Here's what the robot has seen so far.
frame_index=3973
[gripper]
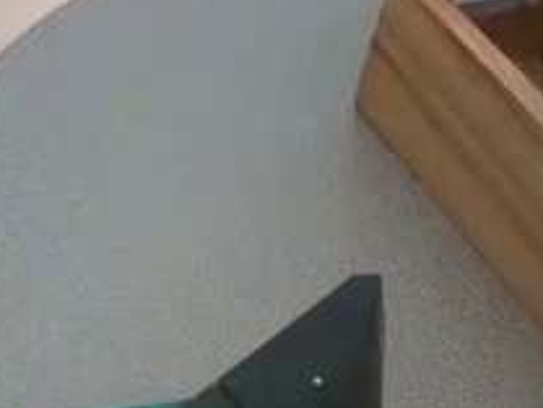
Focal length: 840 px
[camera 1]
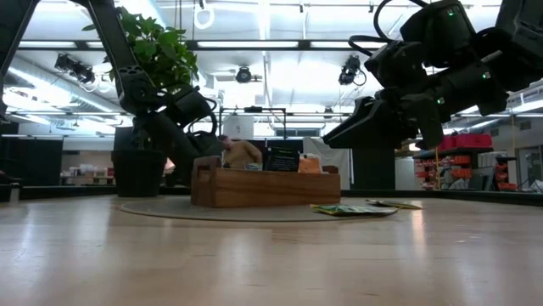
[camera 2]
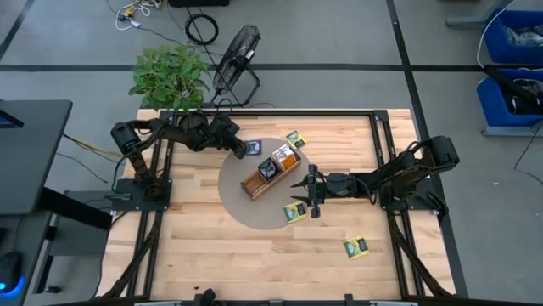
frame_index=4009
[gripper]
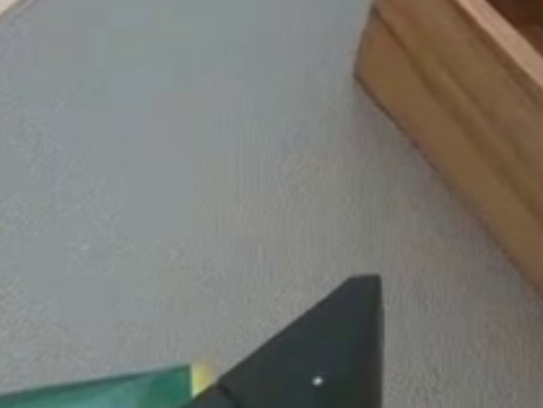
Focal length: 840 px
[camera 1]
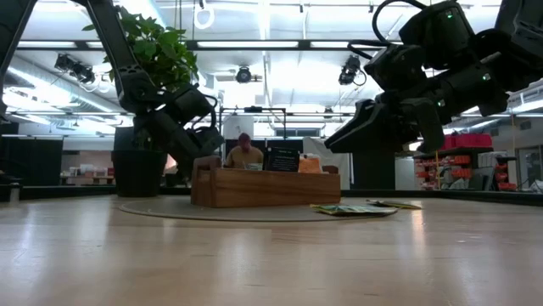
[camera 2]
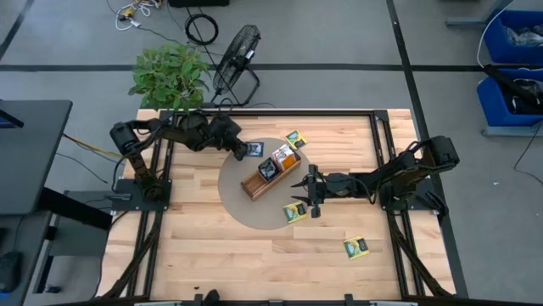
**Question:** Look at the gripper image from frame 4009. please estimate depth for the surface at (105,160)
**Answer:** 0.22 m from the camera.

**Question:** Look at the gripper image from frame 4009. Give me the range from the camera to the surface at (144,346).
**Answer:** It's about 0.19 m away.

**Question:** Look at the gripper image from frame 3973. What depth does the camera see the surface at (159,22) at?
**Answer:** That's 0.27 m.

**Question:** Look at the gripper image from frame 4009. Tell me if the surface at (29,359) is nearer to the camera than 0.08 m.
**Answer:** No

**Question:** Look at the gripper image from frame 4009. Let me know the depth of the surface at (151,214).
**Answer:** Close to 0.21 m.

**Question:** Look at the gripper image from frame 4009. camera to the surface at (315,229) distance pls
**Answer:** 0.22 m, roughly.

